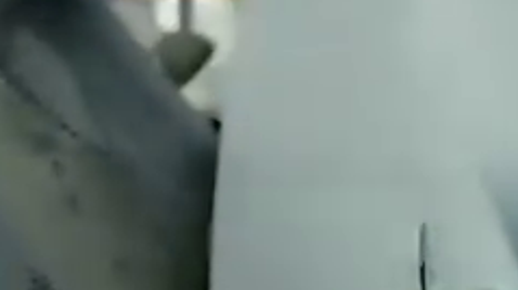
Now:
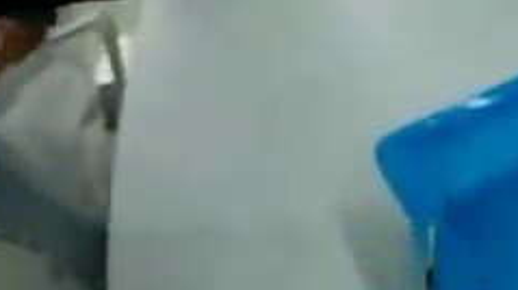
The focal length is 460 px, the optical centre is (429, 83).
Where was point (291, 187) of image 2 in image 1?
[428, 141]
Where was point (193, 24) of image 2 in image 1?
out of view
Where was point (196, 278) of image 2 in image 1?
[323, 207]
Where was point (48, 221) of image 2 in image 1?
[158, 125]
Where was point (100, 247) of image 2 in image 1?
[210, 164]
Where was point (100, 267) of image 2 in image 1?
[200, 184]
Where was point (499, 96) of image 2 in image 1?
out of view
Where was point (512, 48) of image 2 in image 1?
out of view
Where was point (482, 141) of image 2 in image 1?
out of view
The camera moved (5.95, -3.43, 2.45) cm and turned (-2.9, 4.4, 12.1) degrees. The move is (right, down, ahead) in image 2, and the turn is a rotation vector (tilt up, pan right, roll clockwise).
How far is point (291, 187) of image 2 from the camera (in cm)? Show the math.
Match in image 1: (428, 141)
Lens distortion: too large to triangulate
Depth ≈ 23.5 cm
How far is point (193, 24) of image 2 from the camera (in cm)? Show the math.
Match in image 1: out of view, so can't triangulate
Depth ≈ 40.9 cm
